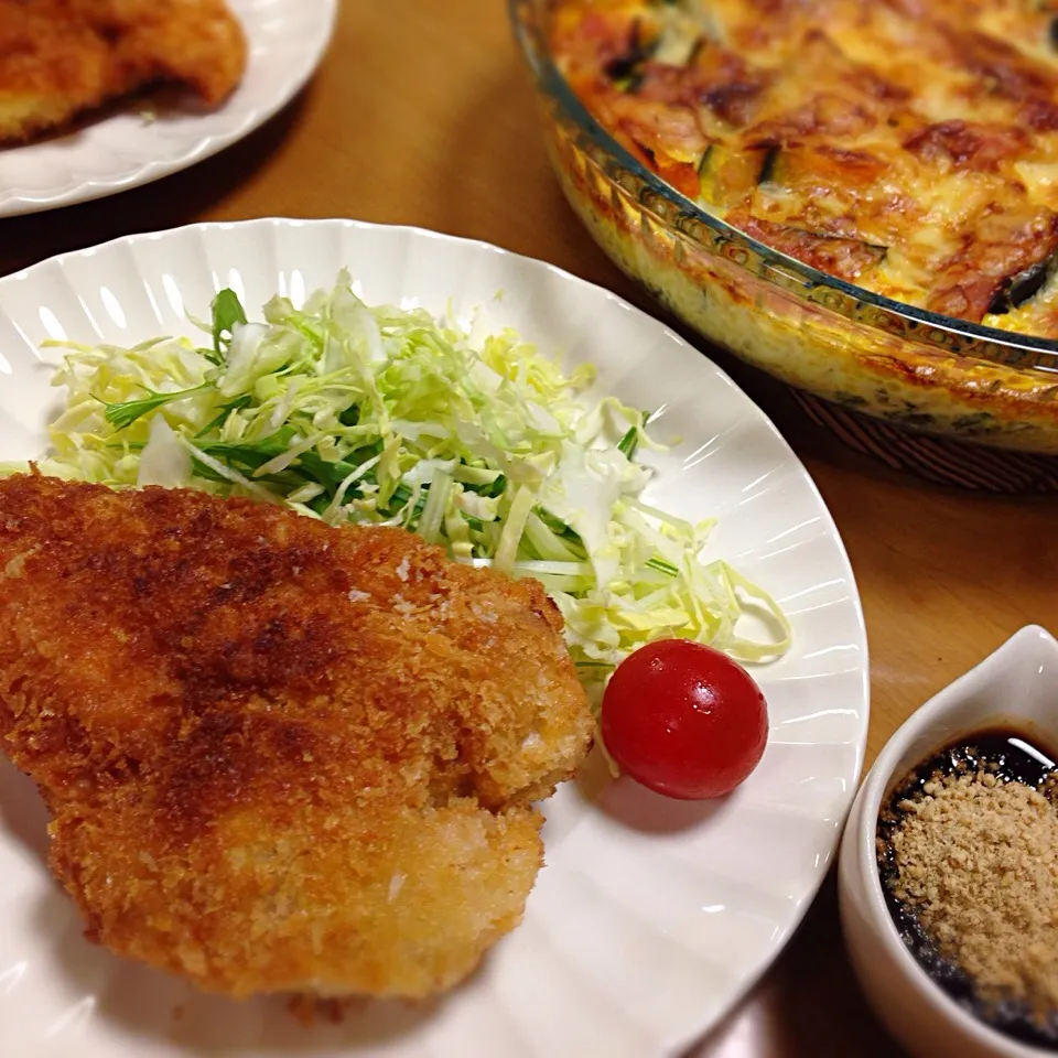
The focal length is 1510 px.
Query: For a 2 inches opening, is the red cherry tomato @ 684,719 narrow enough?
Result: yes
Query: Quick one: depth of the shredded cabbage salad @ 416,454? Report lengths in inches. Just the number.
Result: 11
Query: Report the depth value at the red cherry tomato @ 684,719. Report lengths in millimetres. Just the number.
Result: 243
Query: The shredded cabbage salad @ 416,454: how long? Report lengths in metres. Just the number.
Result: 0.15
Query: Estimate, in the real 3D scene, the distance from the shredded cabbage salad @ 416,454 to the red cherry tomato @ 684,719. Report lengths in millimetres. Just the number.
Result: 79
